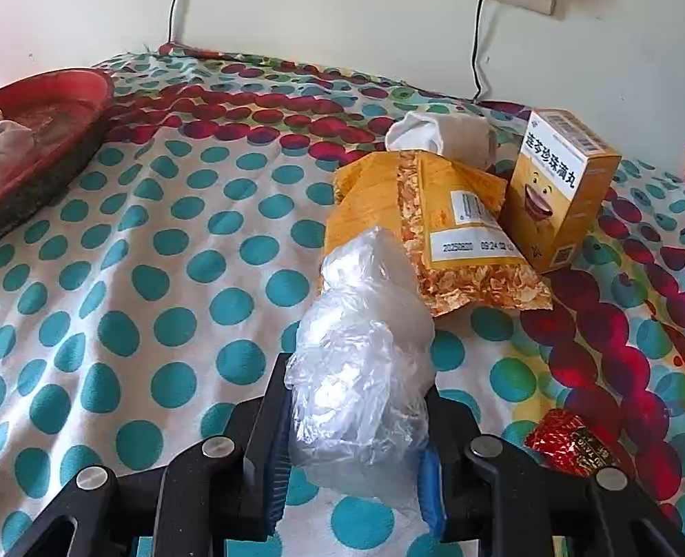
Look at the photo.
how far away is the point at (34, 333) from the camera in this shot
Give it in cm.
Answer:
19.9
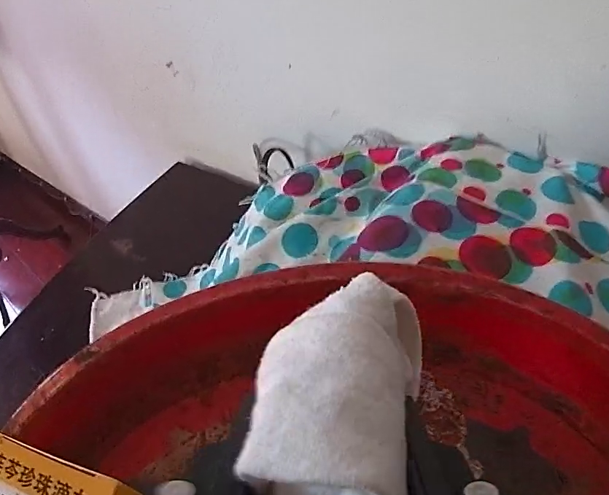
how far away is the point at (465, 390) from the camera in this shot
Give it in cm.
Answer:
17.5
